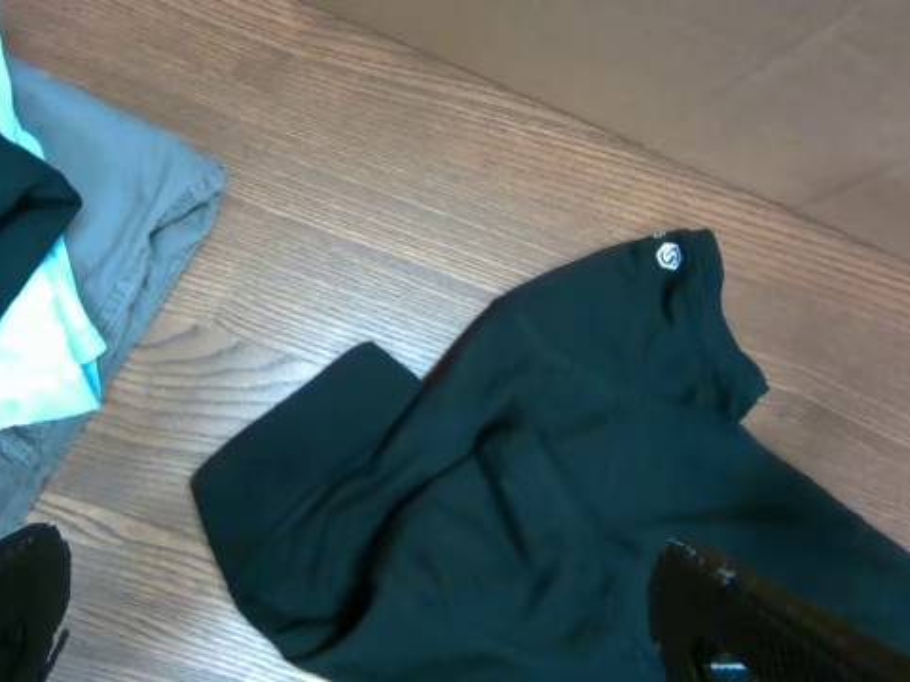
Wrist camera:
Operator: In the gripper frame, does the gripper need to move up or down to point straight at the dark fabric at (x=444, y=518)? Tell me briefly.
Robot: It's down.
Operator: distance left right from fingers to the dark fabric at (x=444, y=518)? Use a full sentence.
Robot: The left/right gap between the gripper fingers and the dark fabric at (x=444, y=518) measures 5.0 cm right.
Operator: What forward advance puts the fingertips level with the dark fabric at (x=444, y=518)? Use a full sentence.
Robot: The along-axis distance from the fingertips to the dark fabric at (x=444, y=518) works out to 22.8 cm.
